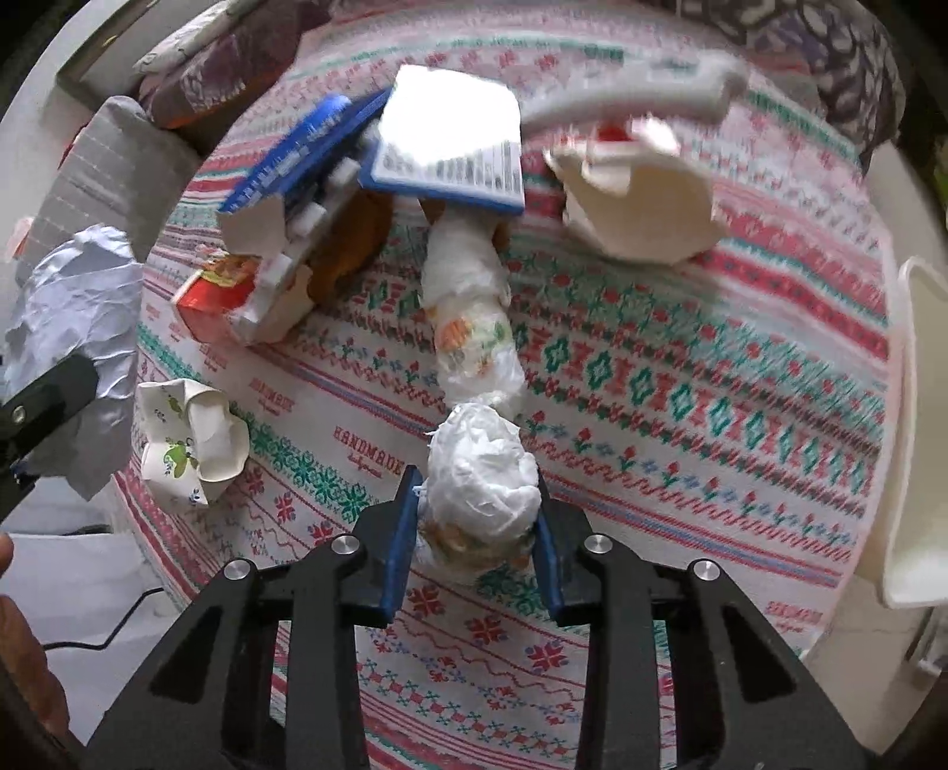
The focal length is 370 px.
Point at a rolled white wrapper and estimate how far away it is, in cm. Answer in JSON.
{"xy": [474, 332], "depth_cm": 11.7}
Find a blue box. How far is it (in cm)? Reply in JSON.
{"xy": [304, 150], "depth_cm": 12.6}
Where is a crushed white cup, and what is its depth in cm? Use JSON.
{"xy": [640, 202], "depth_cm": 10.6}
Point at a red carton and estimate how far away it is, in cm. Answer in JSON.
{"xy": [220, 291], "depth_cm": 14.9}
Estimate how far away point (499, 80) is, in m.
0.175
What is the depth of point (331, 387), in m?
0.166
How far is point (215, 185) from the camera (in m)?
0.248
